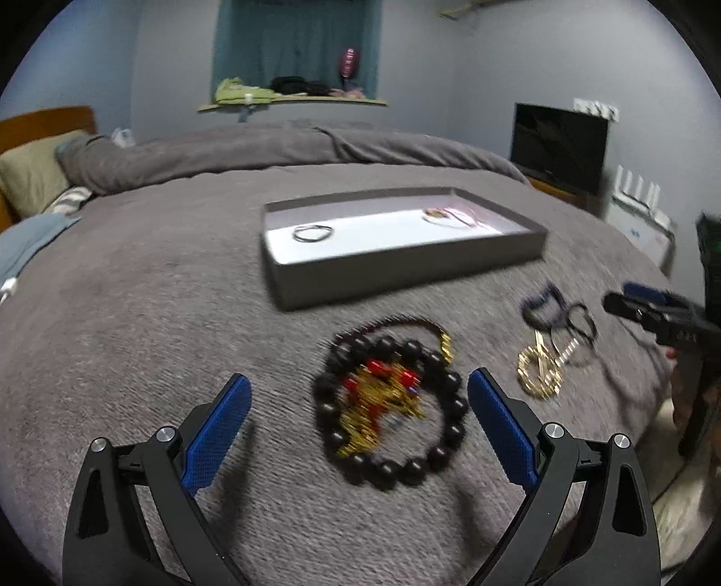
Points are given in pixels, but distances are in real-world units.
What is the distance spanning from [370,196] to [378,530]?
1.189 ft

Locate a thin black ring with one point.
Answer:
(312, 233)

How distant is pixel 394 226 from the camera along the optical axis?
1.105 ft

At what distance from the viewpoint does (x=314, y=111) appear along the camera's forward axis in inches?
76.67

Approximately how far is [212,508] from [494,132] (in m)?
2.50

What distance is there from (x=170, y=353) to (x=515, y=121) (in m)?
2.06

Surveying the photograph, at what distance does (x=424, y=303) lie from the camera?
19.6 centimetres

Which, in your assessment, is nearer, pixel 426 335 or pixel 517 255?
pixel 426 335

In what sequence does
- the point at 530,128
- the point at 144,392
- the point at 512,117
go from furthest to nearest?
the point at 512,117
the point at 530,128
the point at 144,392

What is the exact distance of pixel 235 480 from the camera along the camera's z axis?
0.10 metres

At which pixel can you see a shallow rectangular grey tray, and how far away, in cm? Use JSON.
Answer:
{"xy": [405, 266], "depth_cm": 20.3}

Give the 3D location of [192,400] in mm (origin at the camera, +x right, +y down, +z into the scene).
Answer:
(-88, 54, 119)

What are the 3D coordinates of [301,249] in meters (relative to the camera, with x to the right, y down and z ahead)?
(-0.061, -0.051, 0.282)

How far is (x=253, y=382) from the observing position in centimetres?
13.3

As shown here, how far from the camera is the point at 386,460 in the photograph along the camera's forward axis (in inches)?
4.65

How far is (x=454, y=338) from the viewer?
172 mm

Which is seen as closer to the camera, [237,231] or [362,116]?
[237,231]

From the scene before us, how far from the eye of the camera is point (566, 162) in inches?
43.28

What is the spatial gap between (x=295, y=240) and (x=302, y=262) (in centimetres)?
13.6
